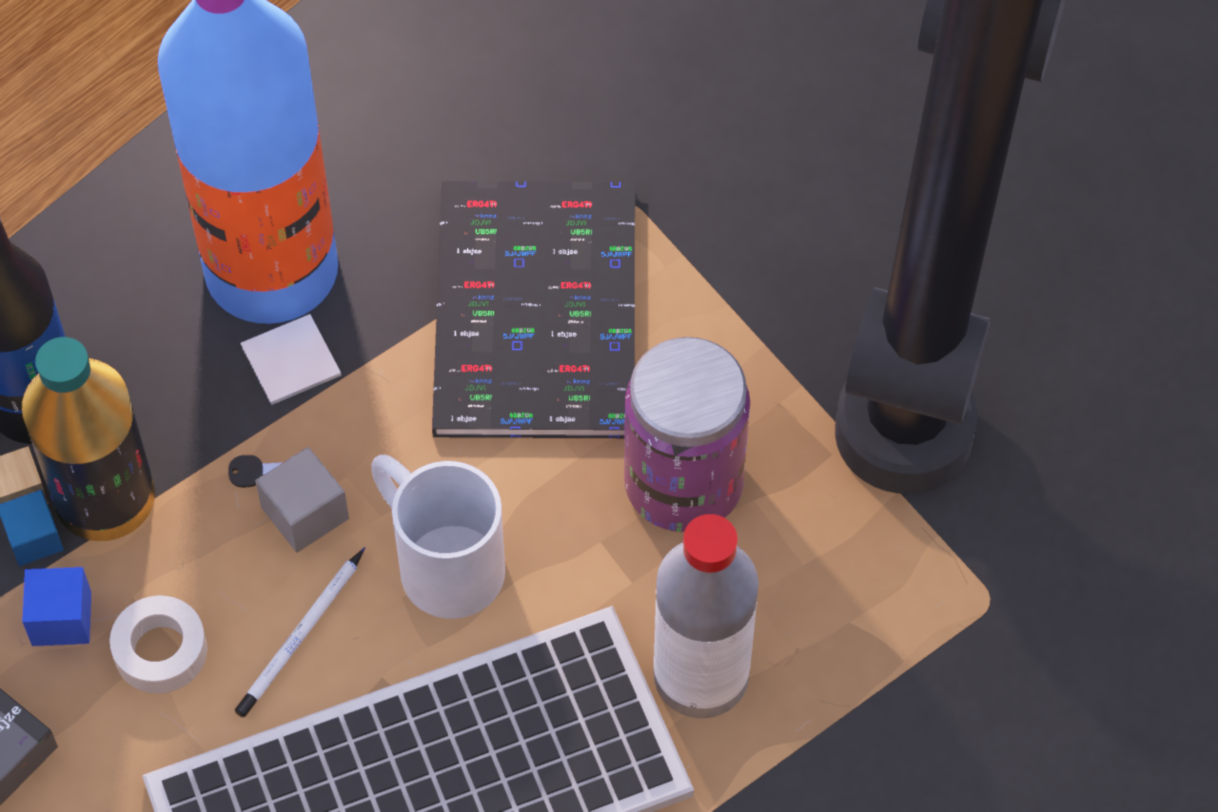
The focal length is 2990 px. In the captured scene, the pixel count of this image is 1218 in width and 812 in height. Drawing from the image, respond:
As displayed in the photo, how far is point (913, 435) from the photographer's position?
6.062 feet

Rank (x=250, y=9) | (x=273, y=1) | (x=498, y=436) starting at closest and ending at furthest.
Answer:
(x=250, y=9) < (x=498, y=436) < (x=273, y=1)

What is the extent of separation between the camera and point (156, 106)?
2.893 m

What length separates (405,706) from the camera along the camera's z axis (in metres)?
1.794

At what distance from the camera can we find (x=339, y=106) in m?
2.026

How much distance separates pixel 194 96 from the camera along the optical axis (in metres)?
1.736

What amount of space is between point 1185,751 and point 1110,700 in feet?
0.176

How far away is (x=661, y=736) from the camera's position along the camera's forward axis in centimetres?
178.5

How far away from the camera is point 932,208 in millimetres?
1679

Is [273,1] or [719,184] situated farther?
[273,1]

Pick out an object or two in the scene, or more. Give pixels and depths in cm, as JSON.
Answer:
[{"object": "mug", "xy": [445, 526], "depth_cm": 186.5}]

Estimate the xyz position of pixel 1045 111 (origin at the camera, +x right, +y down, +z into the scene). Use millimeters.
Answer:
(296, -200, 2025)

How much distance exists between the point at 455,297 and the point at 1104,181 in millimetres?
442

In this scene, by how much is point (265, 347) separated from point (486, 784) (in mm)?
342

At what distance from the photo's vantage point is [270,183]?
180.5cm

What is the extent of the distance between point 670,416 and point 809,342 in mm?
200

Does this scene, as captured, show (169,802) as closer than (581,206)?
Yes

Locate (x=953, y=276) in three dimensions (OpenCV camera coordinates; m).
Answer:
(0.198, -0.075, 1.718)
